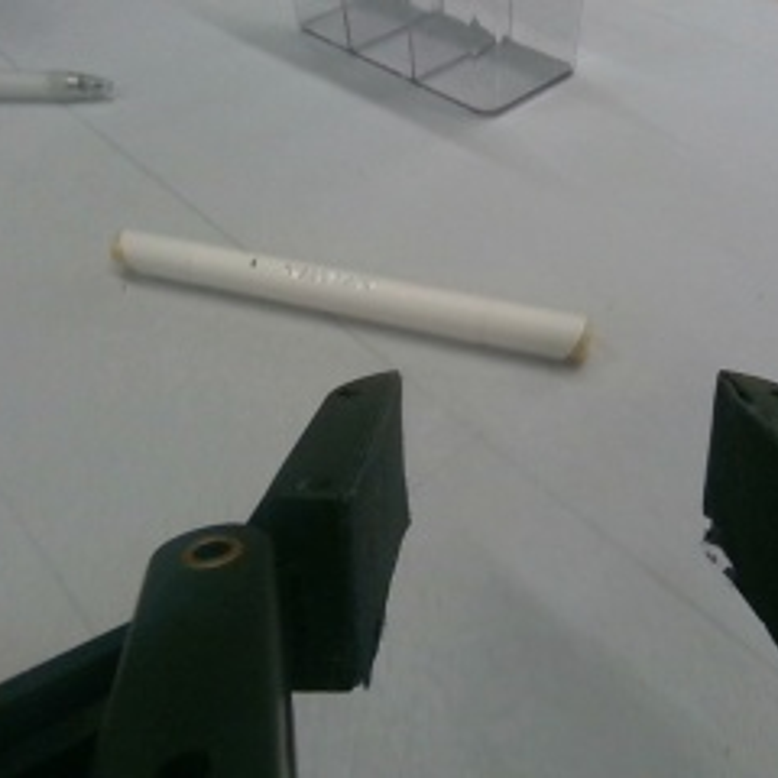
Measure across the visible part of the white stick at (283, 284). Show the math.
Actual size ~ 14.5 cm
Edge pixels: (110, 251), (588, 343)
Size in the image = sqrt((588 - 110)**2 + (343 - 251)**2) = 487 px
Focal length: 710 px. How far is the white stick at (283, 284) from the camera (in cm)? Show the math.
Distance = focal length * actual size / size in the image = 710 * 14.5 / 487 = 21.1 cm
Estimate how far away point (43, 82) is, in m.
0.286
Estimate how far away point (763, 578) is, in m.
0.089
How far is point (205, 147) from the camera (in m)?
0.264
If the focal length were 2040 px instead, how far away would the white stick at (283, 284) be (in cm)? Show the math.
Distance = focal length * actual size / size in the image = 2040 * 14.5 / 487 = 60.7 cm
